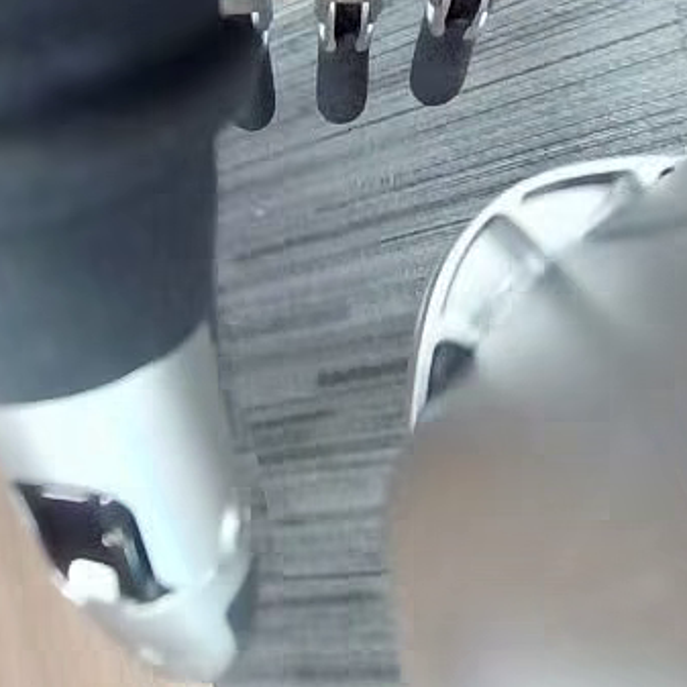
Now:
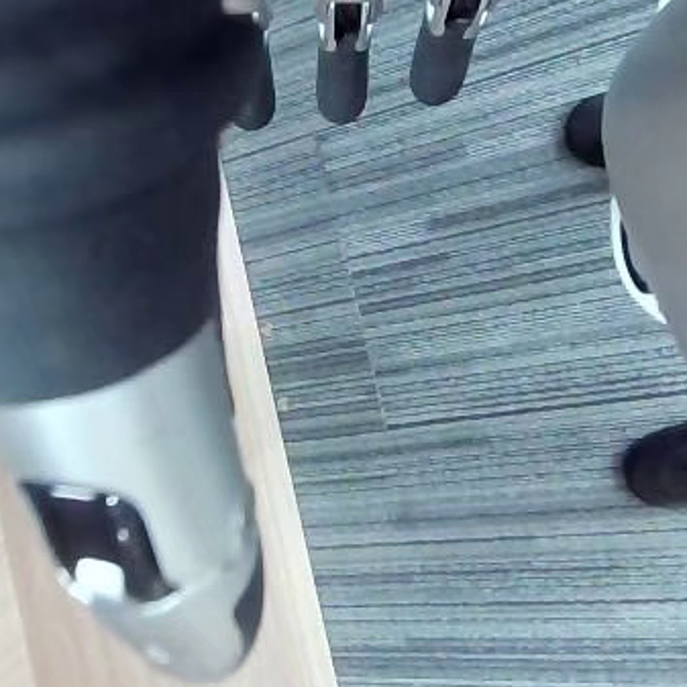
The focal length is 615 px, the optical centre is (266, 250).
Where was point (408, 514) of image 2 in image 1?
[301, 662]
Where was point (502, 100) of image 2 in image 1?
[376, 270]
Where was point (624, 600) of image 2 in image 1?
out of view
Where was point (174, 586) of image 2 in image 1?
on the gripper
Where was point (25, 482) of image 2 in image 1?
on the gripper
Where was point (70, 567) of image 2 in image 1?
on the gripper
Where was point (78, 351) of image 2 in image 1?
on the gripper
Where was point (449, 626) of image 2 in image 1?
out of view
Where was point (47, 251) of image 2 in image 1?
on the gripper
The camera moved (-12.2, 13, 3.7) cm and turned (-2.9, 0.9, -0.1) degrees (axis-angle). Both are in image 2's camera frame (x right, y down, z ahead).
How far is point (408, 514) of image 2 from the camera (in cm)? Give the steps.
Match in image 1: (301, 662)
Lens distortion: small
Without the rotation = (301, 662) rotated by (2.9, -0.9, 0.1) degrees = (290, 618)
Parallax in x = 290 − 408 = -118 px
Pixels from centre = 290 − 266 = 24 px
Depth = (focal length × move right − pixels from centre × move ahead) / parallax = (615 × (-12.2) − 24 × 3.7) / (-118) = (-7503 − 88.8) / (-118) = -7591.8 / (-118) = 64.3 cm
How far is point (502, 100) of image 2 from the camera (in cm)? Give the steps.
Match in image 1: (376, 270)
Lens distortion: small
Without the rotation = (376, 270) rotated by (2.9, -0.9, 0.1) degrees = (366, 239)
Parallax in y = 239 − 100 = 139 px
Pixels from centre = 239 − 250 = -11 px
Depth = (focal length × move down − pixels from centre × move ahead) / parallax = (615 × 13 − (-11) × 3.7) / 139 = (7995 − (-40.7)) / 139 = 8035.7 / 139 = 57.8 cm
